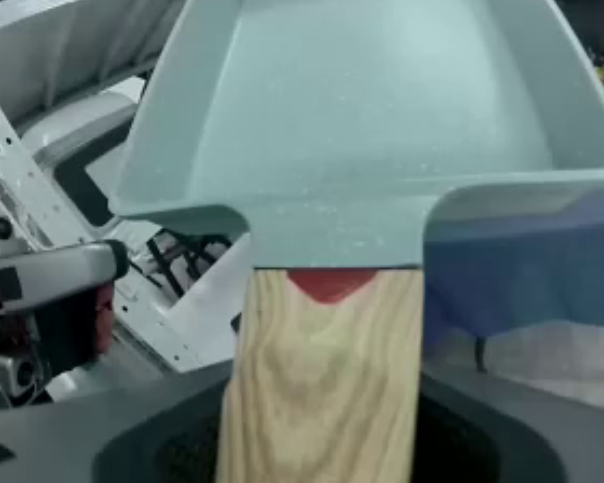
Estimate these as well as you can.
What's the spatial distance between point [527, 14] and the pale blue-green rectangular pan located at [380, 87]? 7.7 centimetres.
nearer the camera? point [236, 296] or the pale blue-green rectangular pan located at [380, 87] The pale blue-green rectangular pan located at [380, 87].
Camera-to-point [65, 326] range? 20.1 centimetres.
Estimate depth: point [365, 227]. 8.9 centimetres.
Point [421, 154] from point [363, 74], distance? 4.8 centimetres.
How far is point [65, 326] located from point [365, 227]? 22.0 centimetres.
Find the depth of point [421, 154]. 12.4 centimetres.
